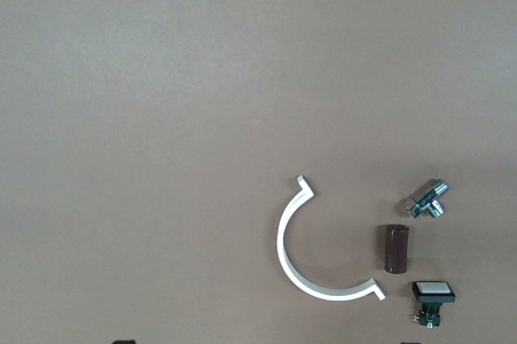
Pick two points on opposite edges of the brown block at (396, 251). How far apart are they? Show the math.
True size ≈ 6.5 cm
Opposite edges: (396, 225), (396, 273)
Size in the image = 273 − 225 = 48 px
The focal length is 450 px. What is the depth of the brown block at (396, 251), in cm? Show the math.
Distance from the camera = focal length × true size / size in the image = 450 × 6.5 / 48 = 60.9 cm
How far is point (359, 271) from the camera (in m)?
0.615
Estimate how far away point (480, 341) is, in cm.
63.9
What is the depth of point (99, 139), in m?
0.575
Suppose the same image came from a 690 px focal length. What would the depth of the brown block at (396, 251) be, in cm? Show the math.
Distance from the camera = focal length × true size / size in the image = 690 × 6.5 / 48 = 93.4 cm
